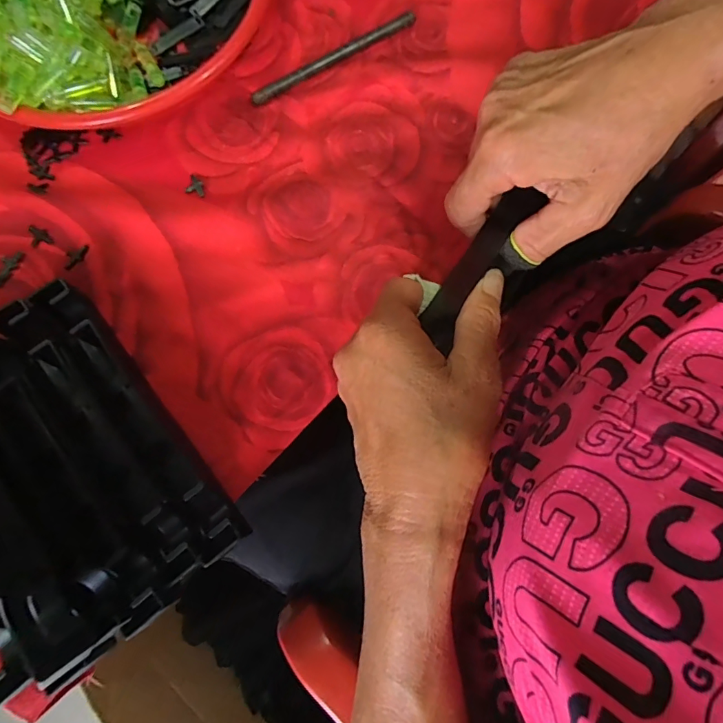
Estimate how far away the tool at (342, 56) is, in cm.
33.8
